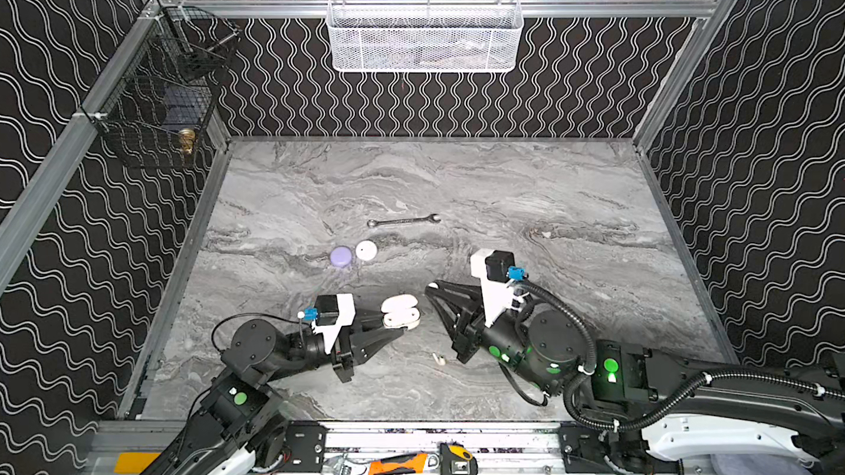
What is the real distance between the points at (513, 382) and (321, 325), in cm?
25.6
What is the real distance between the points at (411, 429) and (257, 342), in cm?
39.2
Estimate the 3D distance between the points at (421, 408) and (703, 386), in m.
0.486
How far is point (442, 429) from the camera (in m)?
0.792
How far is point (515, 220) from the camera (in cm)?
106.4
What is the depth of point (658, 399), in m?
0.479
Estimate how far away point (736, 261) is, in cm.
89.5
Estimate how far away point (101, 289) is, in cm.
79.4
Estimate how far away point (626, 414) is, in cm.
49.2
